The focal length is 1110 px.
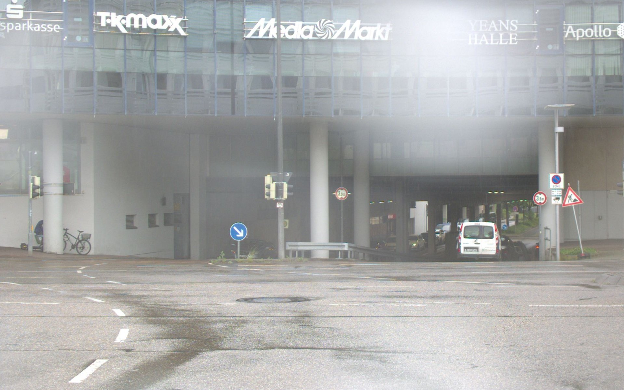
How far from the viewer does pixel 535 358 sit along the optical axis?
35.2 feet

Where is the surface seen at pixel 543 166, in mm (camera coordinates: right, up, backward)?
(11374, 1173, -54254)

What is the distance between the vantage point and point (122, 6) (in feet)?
149

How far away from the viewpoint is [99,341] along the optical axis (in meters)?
12.4

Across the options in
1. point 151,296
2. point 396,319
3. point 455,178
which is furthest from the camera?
point 455,178

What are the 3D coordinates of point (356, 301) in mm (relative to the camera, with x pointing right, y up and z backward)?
(743, -1752, -17756)

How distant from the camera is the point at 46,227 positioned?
46.7 m

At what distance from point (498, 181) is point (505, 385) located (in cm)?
5709

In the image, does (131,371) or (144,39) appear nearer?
(131,371)

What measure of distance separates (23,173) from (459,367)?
39.0 m

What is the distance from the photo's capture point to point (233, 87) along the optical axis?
37484 mm

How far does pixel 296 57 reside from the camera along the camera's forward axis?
148 ft

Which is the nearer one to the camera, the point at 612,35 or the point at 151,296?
the point at 151,296

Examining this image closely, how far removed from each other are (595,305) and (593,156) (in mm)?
38060

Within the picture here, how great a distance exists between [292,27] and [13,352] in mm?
34171

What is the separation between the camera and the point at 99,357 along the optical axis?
36.6ft

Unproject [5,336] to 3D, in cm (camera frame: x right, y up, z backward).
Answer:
(-353, -168, -1290)

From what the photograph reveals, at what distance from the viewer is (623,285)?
20735mm

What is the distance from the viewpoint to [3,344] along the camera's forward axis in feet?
40.0

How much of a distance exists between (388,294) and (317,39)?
2750 centimetres

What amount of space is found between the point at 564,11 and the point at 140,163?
792 inches

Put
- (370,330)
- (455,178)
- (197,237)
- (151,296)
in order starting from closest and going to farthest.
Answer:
1. (370,330)
2. (151,296)
3. (197,237)
4. (455,178)

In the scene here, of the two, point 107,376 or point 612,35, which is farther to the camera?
point 612,35
